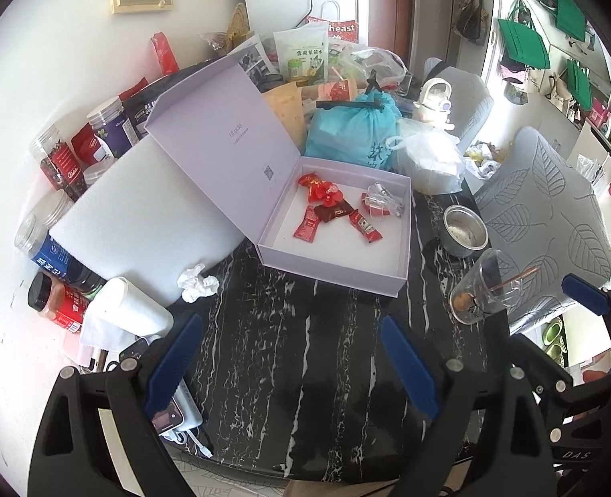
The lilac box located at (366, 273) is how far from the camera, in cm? 33.2
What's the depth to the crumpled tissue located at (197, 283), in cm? 35.7
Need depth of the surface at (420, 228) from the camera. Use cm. 43.3
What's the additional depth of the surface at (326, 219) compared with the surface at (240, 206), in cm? 10.2
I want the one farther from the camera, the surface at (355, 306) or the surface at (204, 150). surface at (355, 306)
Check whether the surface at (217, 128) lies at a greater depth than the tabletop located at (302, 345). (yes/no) no
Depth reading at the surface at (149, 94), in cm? 27.5
